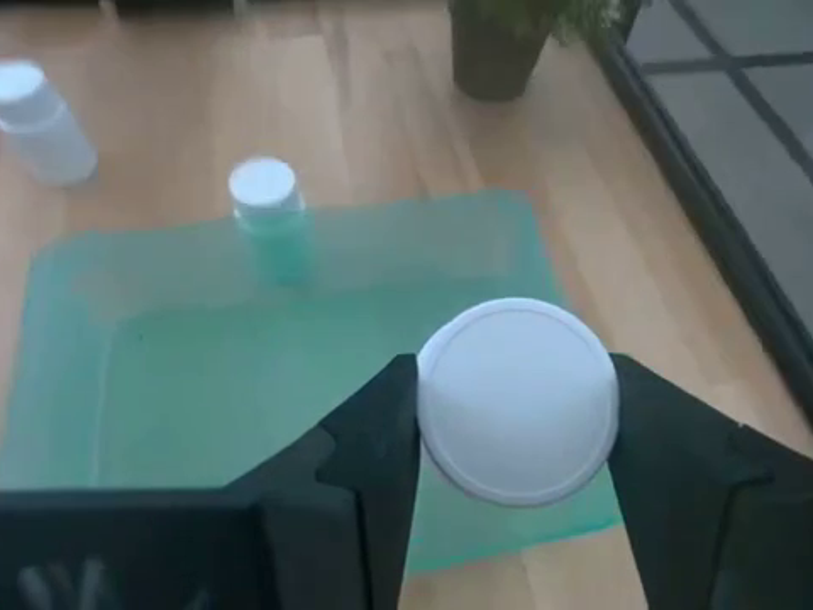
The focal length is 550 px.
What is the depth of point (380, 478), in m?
0.070
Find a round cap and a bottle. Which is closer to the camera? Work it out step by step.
Round cap: pixel (515, 390), depth ≈ 9.1 cm
Bottle: pixel (34, 119), depth ≈ 32.8 cm
Compare the depths: 9.1 < 32.8
Closer to the camera: round cap
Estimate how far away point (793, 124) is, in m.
1.941
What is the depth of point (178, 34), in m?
0.469
